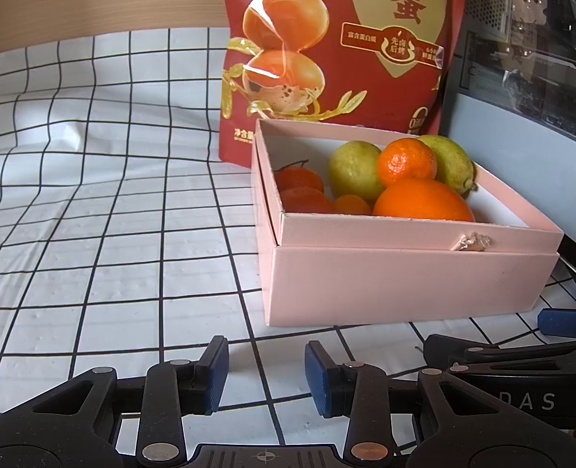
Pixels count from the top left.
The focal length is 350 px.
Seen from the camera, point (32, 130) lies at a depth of 31 centimetres.
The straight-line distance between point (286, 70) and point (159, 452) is 34 centimetres.
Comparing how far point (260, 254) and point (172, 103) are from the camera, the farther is point (172, 103).
